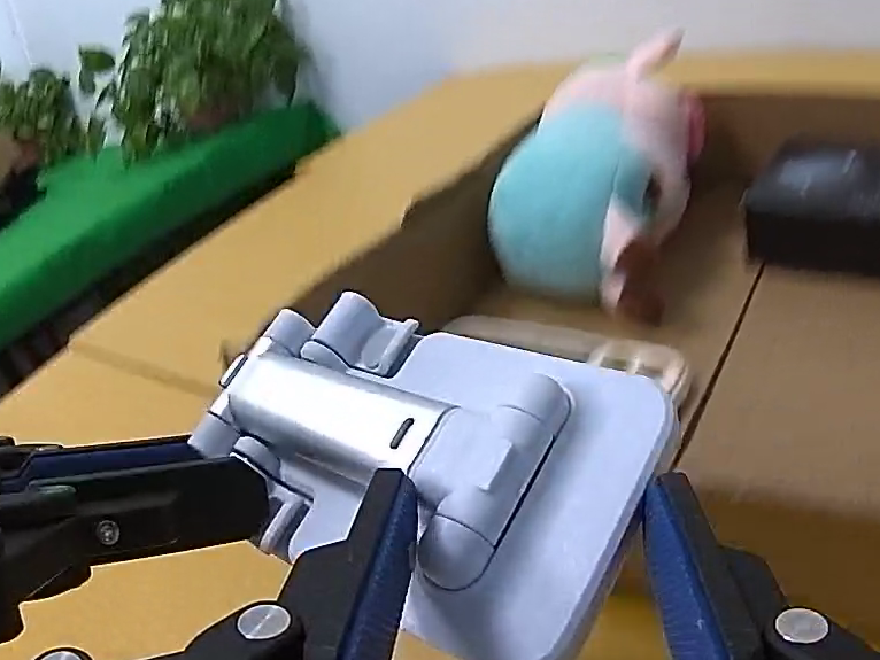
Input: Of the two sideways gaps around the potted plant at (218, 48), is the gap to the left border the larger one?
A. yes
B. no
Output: B.
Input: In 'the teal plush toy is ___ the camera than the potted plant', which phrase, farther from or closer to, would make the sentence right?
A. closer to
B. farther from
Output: A.
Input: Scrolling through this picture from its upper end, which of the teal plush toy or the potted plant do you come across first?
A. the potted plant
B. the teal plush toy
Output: A.
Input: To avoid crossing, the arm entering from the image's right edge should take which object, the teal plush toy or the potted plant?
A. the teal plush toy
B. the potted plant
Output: A.
